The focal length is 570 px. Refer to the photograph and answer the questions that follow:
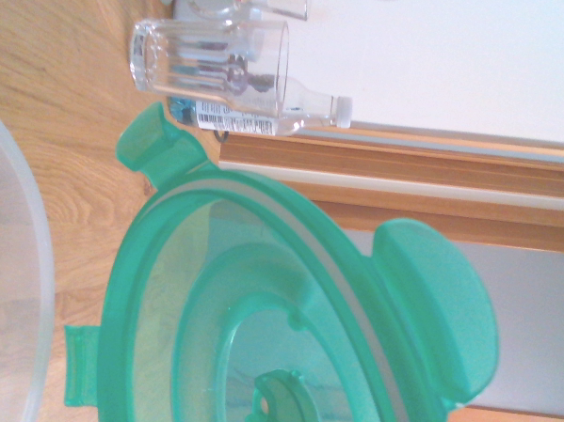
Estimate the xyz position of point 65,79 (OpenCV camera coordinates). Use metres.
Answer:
(-0.155, -0.095, 0.415)

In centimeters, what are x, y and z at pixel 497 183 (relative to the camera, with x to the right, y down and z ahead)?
(110.9, -14.1, 294.1)

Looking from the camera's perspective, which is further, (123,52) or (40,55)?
(123,52)

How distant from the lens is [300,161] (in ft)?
9.460

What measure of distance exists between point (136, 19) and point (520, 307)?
109.36 inches

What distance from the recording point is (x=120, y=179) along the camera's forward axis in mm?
538

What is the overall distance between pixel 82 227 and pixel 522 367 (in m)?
2.806

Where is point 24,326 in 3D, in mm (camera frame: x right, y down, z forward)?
(-100, 45, 227)

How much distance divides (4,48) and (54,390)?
25.9cm

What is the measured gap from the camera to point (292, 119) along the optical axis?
2.095 ft

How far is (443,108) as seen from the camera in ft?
3.724

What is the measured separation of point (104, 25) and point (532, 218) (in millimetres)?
2984

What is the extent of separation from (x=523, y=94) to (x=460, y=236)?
201.4 centimetres

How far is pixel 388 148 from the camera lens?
113.11 inches

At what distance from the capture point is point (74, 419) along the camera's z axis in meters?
0.494

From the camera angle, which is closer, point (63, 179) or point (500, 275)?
point (63, 179)

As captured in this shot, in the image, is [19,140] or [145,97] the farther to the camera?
[145,97]

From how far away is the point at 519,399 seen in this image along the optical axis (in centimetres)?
278.5

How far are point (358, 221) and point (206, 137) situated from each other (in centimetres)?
226.2

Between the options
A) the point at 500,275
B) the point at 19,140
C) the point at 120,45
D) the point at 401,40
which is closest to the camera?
the point at 19,140

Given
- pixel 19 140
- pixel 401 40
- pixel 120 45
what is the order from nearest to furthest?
pixel 19 140 → pixel 120 45 → pixel 401 40

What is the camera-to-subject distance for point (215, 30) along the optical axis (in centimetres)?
52.2

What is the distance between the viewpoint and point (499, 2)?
0.812 metres
